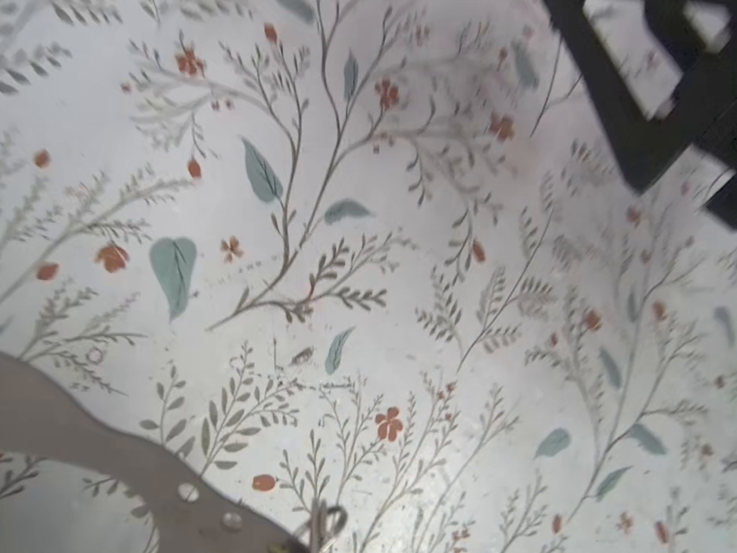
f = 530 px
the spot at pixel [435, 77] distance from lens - 0.312 metres
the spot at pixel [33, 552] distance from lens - 0.169 metres
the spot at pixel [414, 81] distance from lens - 0.303 metres
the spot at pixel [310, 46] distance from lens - 0.278 metres
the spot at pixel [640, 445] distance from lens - 0.308 metres
